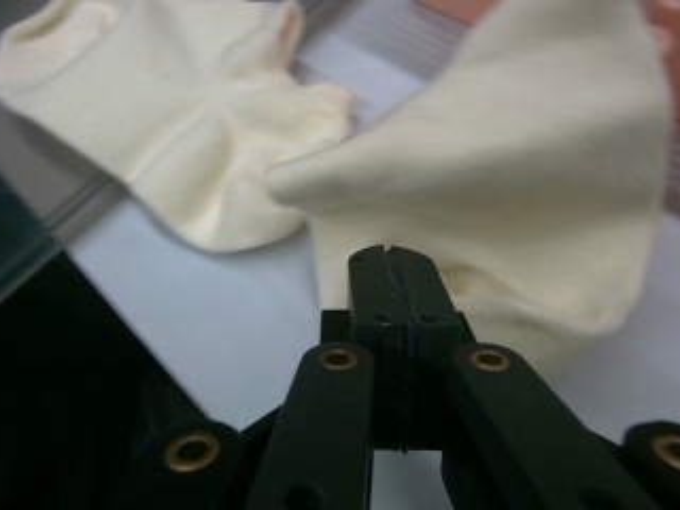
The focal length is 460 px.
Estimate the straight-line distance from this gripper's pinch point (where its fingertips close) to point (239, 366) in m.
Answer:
0.045

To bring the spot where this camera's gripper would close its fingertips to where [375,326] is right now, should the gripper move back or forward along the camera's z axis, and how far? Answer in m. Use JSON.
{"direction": "back", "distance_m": 0.038}

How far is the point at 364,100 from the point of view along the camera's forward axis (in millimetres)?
157

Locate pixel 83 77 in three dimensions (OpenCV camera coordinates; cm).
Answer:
(-8.5, -5.9, 15.4)

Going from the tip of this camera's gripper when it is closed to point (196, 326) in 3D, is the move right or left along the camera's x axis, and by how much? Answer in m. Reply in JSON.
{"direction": "left", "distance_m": 0.051}

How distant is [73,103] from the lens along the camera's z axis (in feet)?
0.496

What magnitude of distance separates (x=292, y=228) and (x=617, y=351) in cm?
9.1

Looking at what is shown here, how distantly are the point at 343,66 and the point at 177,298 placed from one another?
0.324ft

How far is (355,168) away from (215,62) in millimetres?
94

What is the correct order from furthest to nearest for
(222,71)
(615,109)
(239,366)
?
1. (222,71)
2. (239,366)
3. (615,109)

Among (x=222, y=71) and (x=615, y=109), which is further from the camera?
(x=222, y=71)

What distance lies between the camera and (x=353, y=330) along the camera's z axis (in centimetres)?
7.6

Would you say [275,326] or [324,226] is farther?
[275,326]

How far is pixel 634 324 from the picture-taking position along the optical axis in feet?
0.367

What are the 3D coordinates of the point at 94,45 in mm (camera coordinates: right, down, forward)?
(-85, -72, 160)

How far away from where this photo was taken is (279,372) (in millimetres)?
121

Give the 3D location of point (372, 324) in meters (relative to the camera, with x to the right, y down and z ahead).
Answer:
(0.005, 0.011, 0.075)

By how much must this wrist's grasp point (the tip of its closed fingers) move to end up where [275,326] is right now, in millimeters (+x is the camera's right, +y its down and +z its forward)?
(-28, 11, 15)

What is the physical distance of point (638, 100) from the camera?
0.275 ft

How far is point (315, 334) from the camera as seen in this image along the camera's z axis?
123 mm

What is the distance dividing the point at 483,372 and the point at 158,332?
9.8cm

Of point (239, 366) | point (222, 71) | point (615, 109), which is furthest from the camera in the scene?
point (222, 71)

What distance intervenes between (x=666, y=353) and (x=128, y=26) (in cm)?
19.2

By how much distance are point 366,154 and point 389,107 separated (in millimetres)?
71

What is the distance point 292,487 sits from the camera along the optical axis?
0.157 feet

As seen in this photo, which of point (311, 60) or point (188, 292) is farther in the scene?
point (311, 60)

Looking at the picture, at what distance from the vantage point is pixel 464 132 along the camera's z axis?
0.098 m
